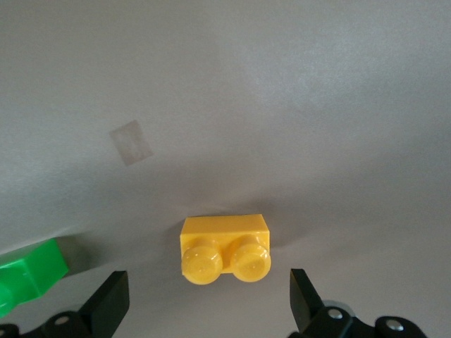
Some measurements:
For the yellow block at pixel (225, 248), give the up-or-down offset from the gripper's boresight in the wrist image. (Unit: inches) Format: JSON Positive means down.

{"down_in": -0.3}

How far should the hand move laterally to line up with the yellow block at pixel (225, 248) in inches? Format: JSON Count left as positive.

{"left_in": -0.4}

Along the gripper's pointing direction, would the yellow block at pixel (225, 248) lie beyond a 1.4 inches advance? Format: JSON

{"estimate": false}

